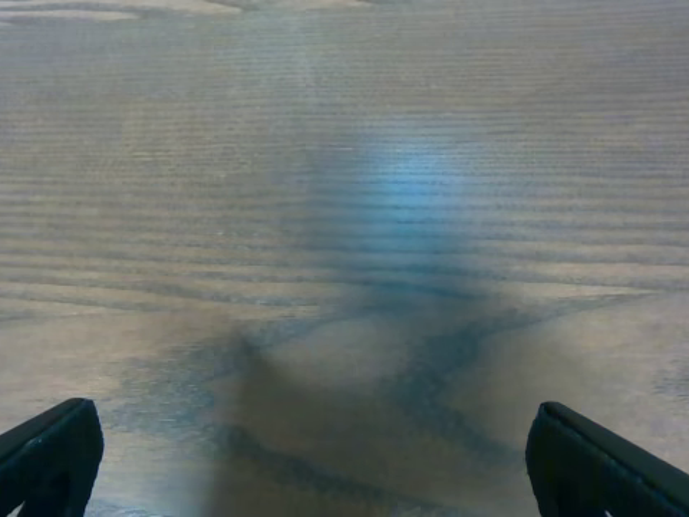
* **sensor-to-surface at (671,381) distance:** 17.8 centimetres.
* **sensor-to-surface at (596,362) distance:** 18.1 centimetres.
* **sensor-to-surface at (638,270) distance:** 19.7 centimetres.
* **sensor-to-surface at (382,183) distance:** 21.4 centimetres.
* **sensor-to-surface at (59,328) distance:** 18.3 centimetres.
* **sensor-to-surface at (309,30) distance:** 25.6 centimetres.
